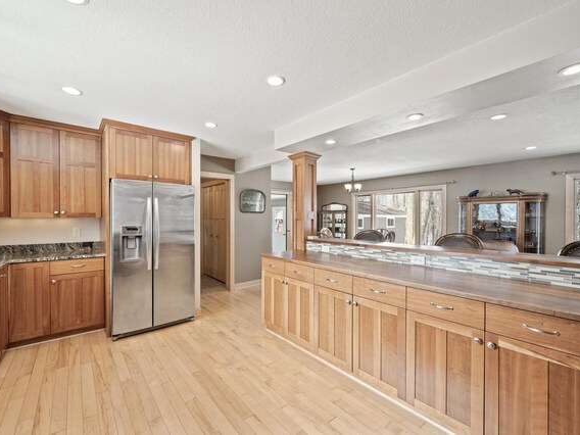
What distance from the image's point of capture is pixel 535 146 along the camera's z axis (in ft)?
13.4

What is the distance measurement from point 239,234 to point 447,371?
401 centimetres

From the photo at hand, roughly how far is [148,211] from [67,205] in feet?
3.21

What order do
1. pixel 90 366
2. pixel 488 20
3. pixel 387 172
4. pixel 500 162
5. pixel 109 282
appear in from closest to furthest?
pixel 488 20, pixel 90 366, pixel 109 282, pixel 500 162, pixel 387 172

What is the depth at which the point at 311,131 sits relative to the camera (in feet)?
9.36

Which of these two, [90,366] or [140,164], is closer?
[90,366]

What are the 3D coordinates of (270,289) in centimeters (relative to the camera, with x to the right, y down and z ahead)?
(-24, 84, 310)

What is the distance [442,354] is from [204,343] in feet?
7.51

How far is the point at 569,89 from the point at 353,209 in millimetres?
5832

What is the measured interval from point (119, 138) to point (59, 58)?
134cm

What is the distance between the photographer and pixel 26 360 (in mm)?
2452

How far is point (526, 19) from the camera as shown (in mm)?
1482

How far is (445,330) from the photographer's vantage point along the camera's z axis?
5.45 ft

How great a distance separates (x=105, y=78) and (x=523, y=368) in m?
3.29

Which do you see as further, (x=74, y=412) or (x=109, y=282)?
(x=109, y=282)

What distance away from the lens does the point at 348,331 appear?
2.23m

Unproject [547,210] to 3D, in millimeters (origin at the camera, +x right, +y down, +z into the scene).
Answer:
(4489, -116, 4769)

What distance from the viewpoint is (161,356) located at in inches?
102

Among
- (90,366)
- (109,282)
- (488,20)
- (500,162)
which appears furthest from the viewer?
(500,162)

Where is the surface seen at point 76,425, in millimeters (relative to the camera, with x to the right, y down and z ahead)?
(-1408, 1365, 1705)

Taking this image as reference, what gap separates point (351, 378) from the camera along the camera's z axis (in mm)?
2246

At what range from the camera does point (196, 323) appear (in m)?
3.44

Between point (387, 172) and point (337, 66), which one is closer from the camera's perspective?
point (337, 66)
